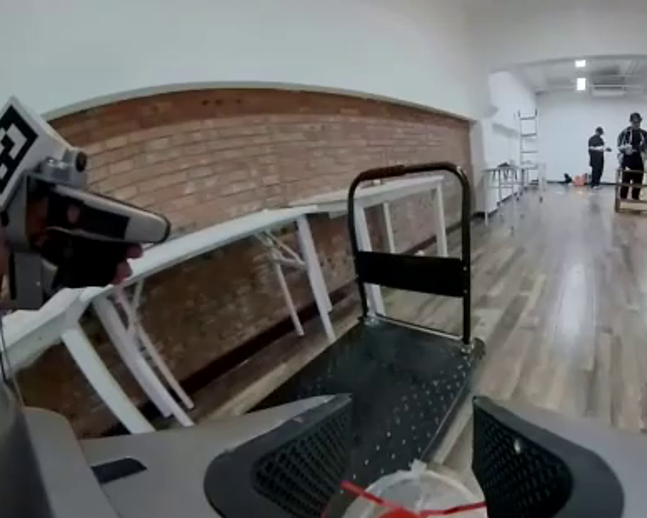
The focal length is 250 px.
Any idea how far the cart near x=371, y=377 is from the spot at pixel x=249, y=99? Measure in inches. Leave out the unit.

59.2

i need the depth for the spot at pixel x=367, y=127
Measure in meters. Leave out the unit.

1.835

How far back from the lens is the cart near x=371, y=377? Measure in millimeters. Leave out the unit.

810

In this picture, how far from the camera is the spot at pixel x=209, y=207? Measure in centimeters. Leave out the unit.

129.6

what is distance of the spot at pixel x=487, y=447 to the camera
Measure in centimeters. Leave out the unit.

6.9

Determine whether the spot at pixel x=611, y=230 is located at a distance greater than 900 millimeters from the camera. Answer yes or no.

Yes.

